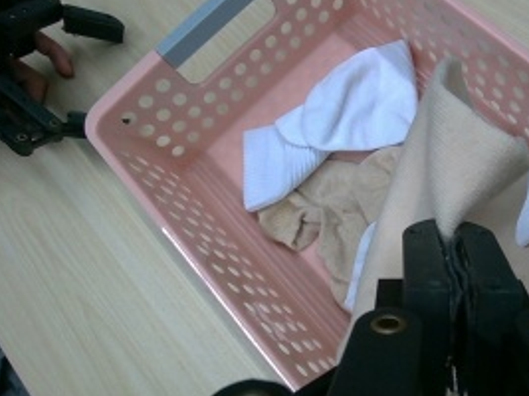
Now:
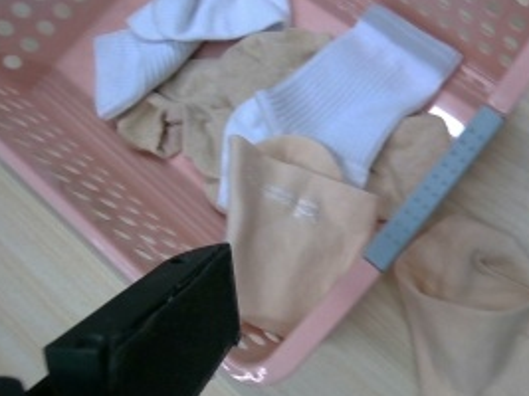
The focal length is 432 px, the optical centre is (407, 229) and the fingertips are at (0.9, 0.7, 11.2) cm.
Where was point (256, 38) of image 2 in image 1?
[389, 152]
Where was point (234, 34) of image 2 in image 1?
[369, 146]
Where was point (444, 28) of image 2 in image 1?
out of view
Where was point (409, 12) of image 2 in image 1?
out of view
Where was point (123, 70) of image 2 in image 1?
[269, 167]
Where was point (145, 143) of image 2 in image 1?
[282, 236]
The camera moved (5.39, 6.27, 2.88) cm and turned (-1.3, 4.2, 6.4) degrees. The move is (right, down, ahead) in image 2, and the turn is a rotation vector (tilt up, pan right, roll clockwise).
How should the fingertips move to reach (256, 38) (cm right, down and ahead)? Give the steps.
Same point in image 1: (389, 152)
Lens distortion: small
With the camera's turn undone = (389, 152) rotated by (1.3, -4.2, -6.4) degrees = (348, 146)
Shift in y = 146 - 38 = 108 px
Pixels from centre = 146 - 229 = -83 px
Depth = (focal length * move down - pixels from centre * move ahead) / shift = (432 * 6.27 - (-83) * 2.88) / 108 = (2708.64 - (-239.04)) / 108 = 2947.68 / 108 = 27.3 cm
Right of the camera = (x - centre x) * depth / focal length = (256 - 407) * 27.3 / 432 = -9.5 cm
Down from the camera = (y - centre y) * depth / focal length = (38 - 229) * 27.3 / 432 = -12.1 cm
Offset = (right, down, depth) - fingertips = (-9.5, -12.1, 27.3) - (0.9, 0.7, 11.2) = (-10.4, -12.8, 16.1) cm
Between the fingers? no
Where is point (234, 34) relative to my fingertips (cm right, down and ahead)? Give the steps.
Same point in image 1: (369, 146)
Lens distortion: small
With the camera's turn undone = (369, 146) rotated by (1.3, -4.2, -6.4) degrees = (327, 142)
Shift in y = 142 - 34 = 108 px
Pixels from centre = 142 - 229 = -87 px
Depth = (focal length * move down - pixels from centre * move ahead) / shift = (432 * 6.27 - (-87) * 2.88) / 108 = (2708.64 - (-250.56)) / 108 = 2959.2 / 108 = 27.4 cm
Right of the camera = (x - centre x) * depth / focal length = (234 - 407) * 27.4 / 432 = -11.0 cm
Down from the camera = (y - centre y) * depth / focal length = (34 - 229) * 27.4 / 432 = -12.4 cm
Offset = (right, down, depth) - fingertips = (-11.0, -12.4, 27.4) - (0.9, 0.7, 11.2) = (-11.9, -13.1, 16.2) cm
Between the fingers? no
